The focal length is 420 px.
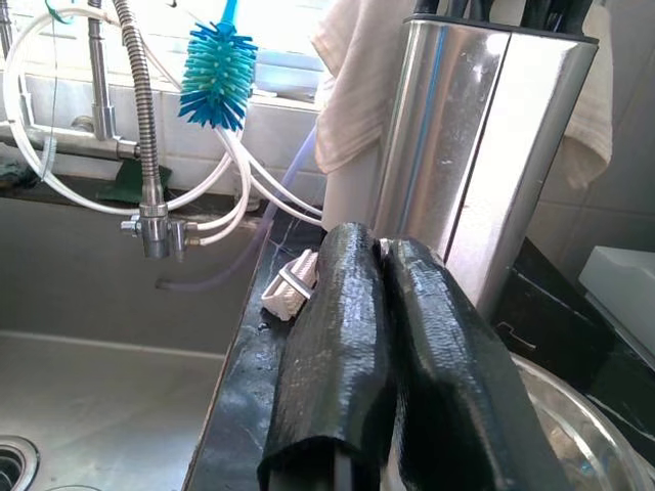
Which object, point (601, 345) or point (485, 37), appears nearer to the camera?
point (485, 37)

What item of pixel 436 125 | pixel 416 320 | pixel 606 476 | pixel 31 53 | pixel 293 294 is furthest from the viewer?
pixel 31 53

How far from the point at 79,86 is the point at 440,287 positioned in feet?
1.827

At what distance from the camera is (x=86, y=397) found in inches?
20.43

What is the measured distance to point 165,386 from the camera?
1.789ft

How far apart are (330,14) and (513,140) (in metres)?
0.206

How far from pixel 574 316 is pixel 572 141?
172mm

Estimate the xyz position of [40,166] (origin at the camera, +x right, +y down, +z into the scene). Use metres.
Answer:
(-0.329, -0.083, 0.465)

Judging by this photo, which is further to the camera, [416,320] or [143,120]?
[143,120]

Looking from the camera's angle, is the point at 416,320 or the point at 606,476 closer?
the point at 416,320

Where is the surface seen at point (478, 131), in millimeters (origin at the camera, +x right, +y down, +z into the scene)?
(93, -66, 249)

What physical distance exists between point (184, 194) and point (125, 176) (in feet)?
0.287

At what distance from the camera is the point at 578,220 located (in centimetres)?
56.8

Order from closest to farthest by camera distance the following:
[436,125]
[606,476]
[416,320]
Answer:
[416,320]
[606,476]
[436,125]

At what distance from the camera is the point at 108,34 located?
0.444 metres

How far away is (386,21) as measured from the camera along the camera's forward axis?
0.325 meters

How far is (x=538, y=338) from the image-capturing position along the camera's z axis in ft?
1.198

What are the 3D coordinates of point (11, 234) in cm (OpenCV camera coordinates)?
(-39.1, -0.4, 50.2)

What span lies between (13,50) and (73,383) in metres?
0.405

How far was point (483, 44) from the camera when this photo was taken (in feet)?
0.763

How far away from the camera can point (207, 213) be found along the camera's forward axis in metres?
0.500

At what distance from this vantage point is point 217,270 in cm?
52.1

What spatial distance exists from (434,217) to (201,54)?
23.7 centimetres
